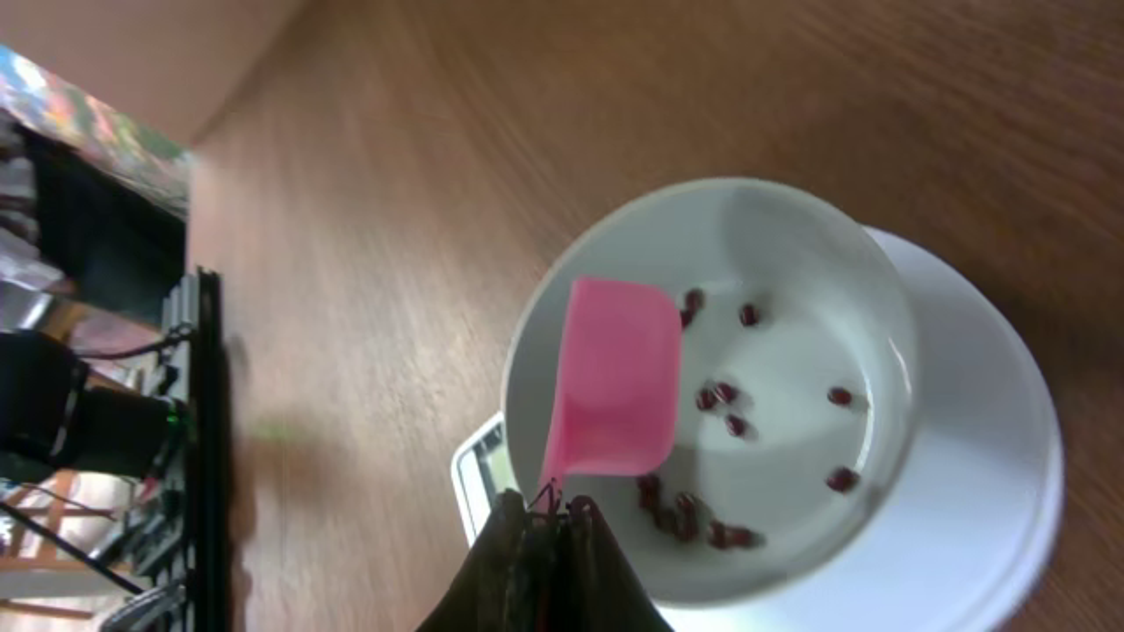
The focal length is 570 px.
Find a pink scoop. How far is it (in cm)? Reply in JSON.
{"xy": [610, 439], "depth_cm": 13.3}
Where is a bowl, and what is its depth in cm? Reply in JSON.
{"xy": [740, 237], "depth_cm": 18.4}
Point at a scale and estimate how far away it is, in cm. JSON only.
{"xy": [938, 569], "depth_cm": 14.6}
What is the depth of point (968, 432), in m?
0.151
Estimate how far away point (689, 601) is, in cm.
13.4
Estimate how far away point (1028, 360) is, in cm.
15.3
